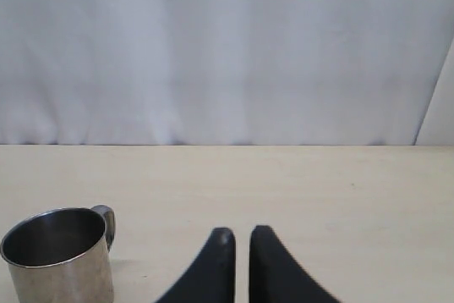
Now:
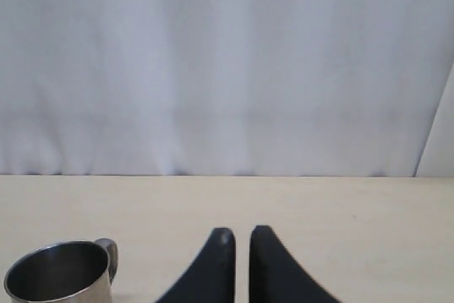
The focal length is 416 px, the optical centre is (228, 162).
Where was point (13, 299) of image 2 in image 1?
[9, 264]
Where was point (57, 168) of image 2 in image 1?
[52, 137]
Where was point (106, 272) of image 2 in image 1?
[104, 238]
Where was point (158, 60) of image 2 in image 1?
[153, 26]
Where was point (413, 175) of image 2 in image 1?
[413, 144]
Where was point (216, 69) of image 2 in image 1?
[214, 35]
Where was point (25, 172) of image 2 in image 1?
[21, 141]
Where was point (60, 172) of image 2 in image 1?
[56, 141]
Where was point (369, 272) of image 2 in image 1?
[367, 239]
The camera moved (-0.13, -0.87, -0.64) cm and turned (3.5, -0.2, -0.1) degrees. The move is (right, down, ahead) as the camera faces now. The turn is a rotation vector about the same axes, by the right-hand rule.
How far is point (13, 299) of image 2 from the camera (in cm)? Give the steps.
Same point in image 1: (9, 264)
Lens distortion: small
Without the rotation = (9, 264) rotated by (-3.5, 0.2, 0.1) degrees = (7, 291)
Parallax in y = 291 - 299 = -8 px, too small to triangulate
Depth by eye ~ 33.1 cm
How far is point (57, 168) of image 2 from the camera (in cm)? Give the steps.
Same point in image 1: (52, 137)
Lens distortion: small
Without the rotation = (52, 137) rotated by (-3.5, 0.2, 0.1) degrees = (54, 162)
Parallax in y = 162 - 168 = -6 px, too small to triangulate
Depth by eye ~ 72.8 cm
